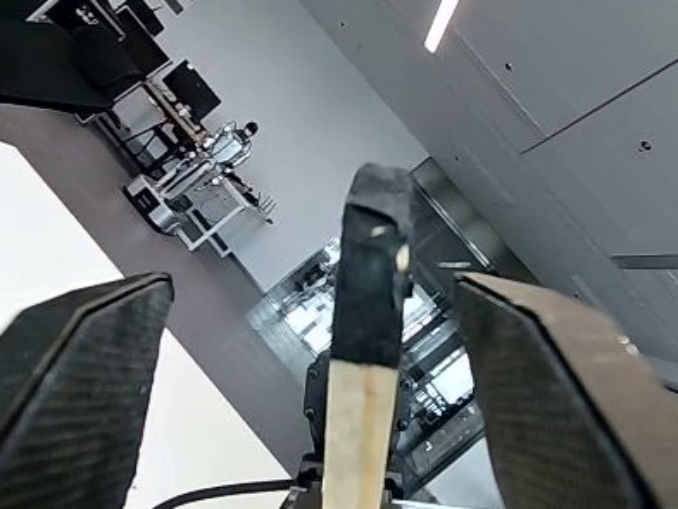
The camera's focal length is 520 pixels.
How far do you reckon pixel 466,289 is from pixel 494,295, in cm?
1.0 cm
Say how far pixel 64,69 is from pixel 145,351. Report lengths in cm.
158.3 cm
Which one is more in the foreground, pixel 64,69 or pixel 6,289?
pixel 6,289
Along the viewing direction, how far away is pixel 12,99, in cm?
122.0 cm
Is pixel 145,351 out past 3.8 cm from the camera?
yes
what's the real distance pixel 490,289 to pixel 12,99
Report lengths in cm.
144.6 cm
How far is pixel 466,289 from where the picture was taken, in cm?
9.4 cm
